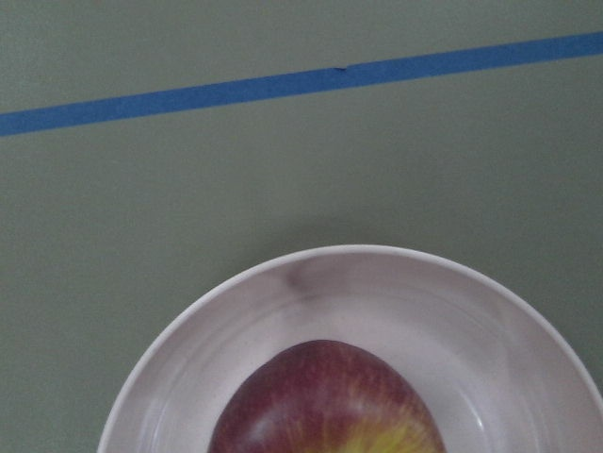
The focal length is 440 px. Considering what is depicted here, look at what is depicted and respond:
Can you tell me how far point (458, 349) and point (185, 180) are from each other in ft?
0.44

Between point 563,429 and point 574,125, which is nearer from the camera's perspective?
point 563,429

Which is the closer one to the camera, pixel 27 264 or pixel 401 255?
pixel 401 255

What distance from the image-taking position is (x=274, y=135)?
190 mm

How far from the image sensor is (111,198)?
0.621 ft

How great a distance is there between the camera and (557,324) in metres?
0.19

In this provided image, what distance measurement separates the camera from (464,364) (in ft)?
0.59

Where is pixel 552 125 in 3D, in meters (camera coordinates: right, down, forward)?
(0.110, -0.045, 0.191)

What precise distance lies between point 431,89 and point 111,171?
14.3 centimetres

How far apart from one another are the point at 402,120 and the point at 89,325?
0.16 metres

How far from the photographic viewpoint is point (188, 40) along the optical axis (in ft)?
0.63

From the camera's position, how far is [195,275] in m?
0.19

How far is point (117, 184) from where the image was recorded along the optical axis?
0.19 m

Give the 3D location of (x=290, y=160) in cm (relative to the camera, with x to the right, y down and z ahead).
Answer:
(-0.5, -2.9, 19.0)

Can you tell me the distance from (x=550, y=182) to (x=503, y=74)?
0.169 feet

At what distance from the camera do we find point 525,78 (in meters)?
0.19

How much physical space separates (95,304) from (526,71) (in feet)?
0.70

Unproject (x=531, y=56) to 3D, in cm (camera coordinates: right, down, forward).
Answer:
(10.1, -7.6, 19.1)

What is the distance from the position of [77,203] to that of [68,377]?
0.247ft

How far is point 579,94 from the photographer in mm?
191

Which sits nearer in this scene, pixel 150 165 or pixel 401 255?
pixel 401 255
